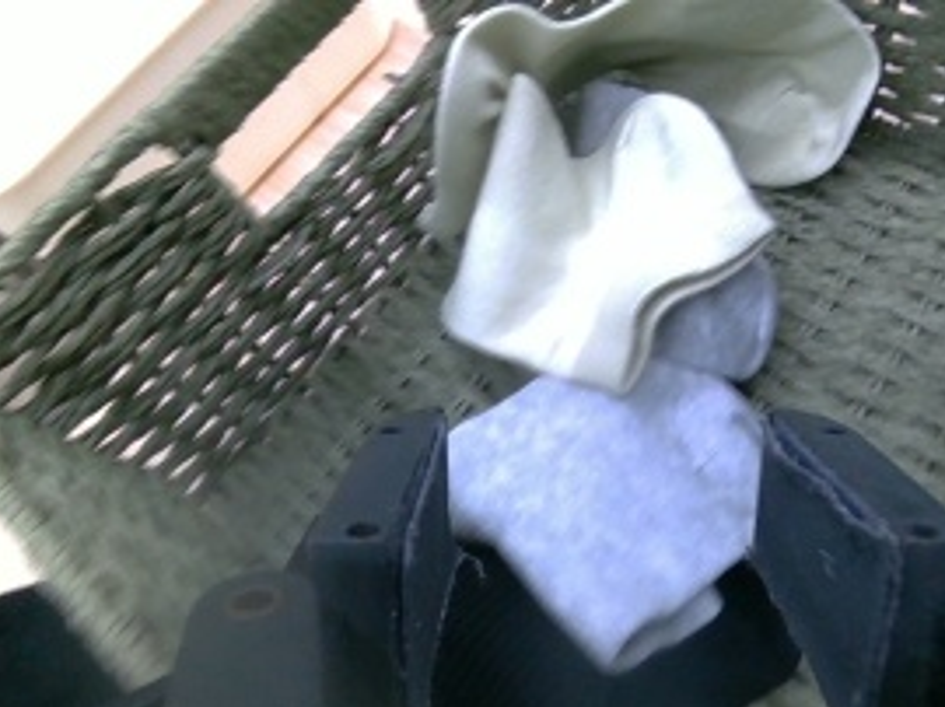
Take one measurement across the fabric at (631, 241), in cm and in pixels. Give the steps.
Actual size ~ 7.5 cm
Edges: (484, 196), (732, 272)
Size in the image = sqrt((732 - 484)**2 + (272 - 196)**2) = 259 px
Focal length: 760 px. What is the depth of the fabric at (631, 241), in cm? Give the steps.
Distance = focal length * actual size / size in the image = 760 * 7.5 / 259 = 22.0 cm
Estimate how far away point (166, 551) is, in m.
0.19
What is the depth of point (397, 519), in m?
0.08
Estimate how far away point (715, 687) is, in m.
0.20
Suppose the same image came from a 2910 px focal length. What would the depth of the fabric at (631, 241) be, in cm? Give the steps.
Distance = focal length * actual size / size in the image = 2910 * 7.5 / 259 = 84.3 cm
